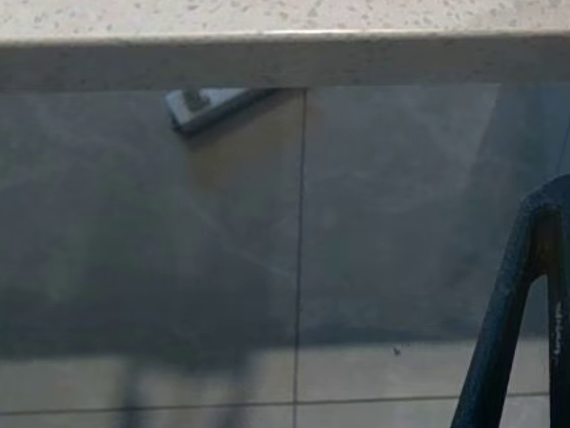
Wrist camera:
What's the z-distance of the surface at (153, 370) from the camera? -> Somewhere near 1.21m.
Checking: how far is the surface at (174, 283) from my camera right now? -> 1.25m or so.
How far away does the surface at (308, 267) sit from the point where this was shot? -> Approximately 1.23m.
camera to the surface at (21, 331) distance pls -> The depth is 1.27m.
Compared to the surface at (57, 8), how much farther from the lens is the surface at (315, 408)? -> Estimated 0.78m.
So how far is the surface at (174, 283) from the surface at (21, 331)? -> I get 0.21m.
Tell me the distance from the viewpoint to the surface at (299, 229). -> Approximately 1.25m.
